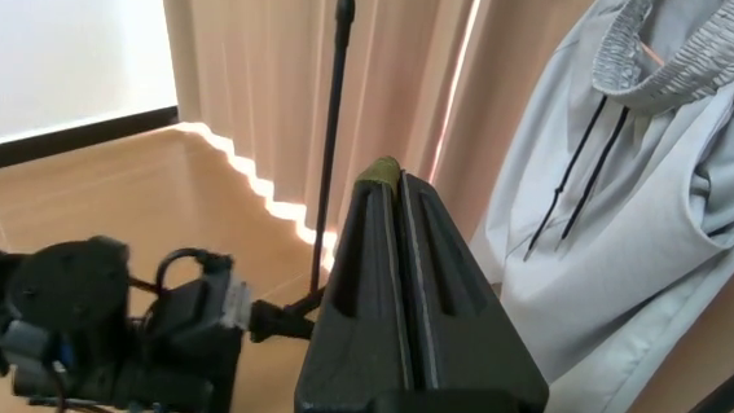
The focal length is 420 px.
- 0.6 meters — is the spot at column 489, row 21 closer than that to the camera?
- no
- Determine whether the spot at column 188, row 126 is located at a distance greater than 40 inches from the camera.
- yes
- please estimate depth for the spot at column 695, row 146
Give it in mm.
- 261 millimeters
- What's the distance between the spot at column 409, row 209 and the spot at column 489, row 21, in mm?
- 716 millimeters
